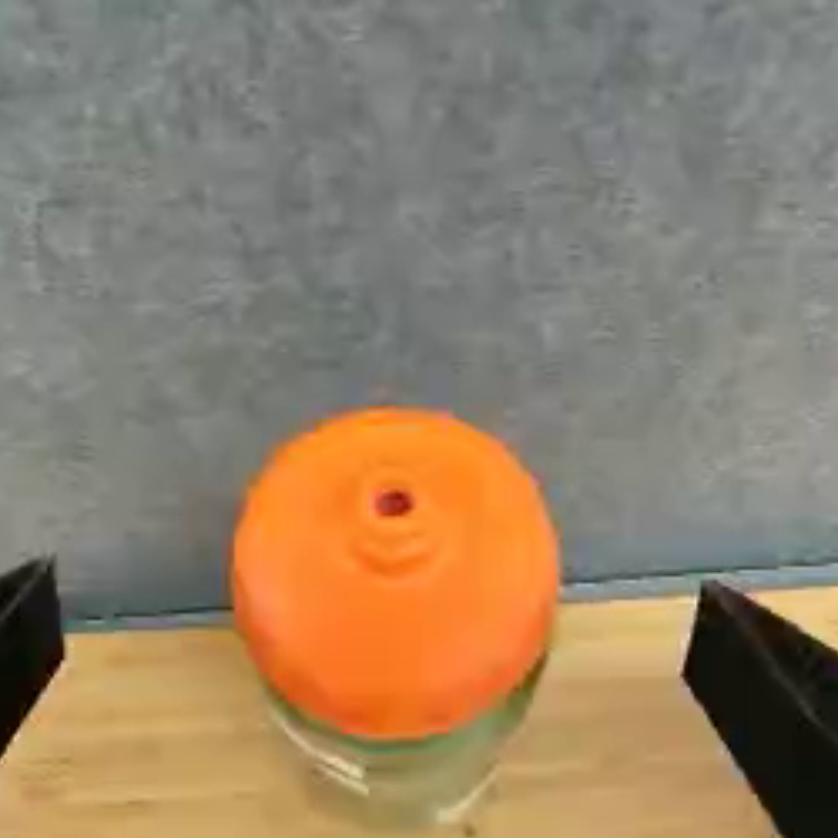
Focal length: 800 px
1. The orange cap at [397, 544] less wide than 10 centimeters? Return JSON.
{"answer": true}
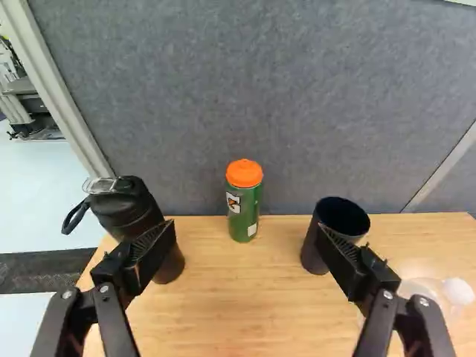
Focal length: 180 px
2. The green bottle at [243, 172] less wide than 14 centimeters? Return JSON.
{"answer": true}
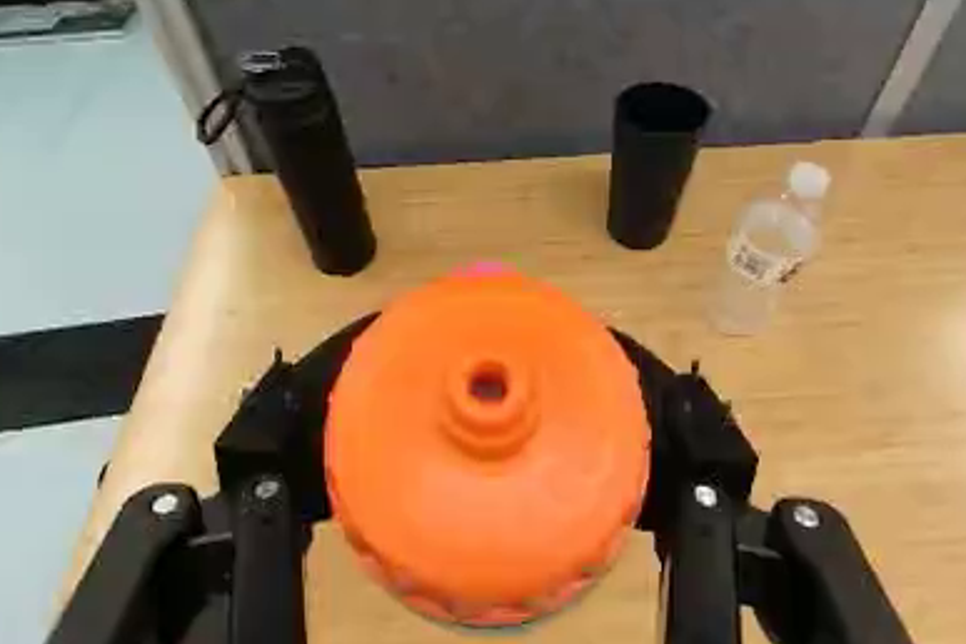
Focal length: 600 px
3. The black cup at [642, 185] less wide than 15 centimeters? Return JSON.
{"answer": true}
